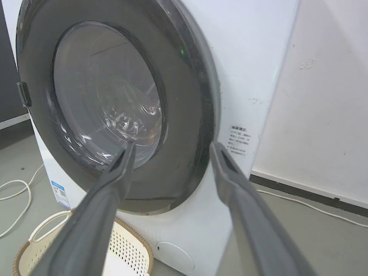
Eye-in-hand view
Of the spot at [187, 61] and the door @ [115, 106], the one nearer the lens is the spot at [187, 61].
In the real scene, the white wall @ [346, 96] and the door @ [115, 106] are separated by 74.6 centimetres, point to point.
The distance from the spot at [125, 43] to the spot at [360, 61] is 72.1 centimetres.
The white wall @ [346, 96] appears at a camera distance of 65.4 centimetres.
